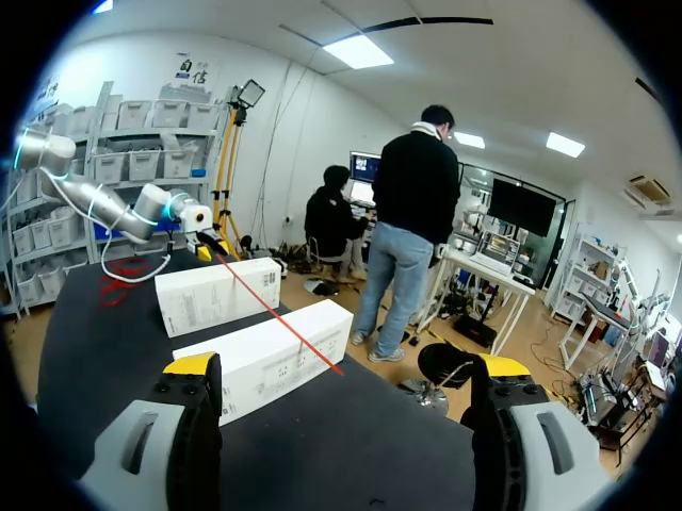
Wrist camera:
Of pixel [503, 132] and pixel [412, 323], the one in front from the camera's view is pixel [412, 323].
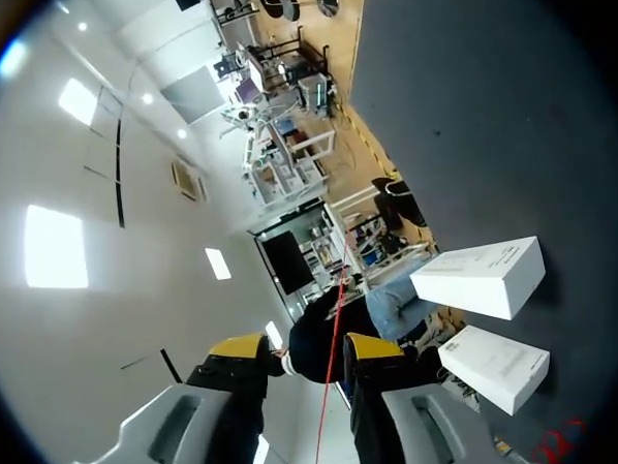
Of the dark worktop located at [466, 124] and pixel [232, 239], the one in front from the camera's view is the dark worktop located at [466, 124].
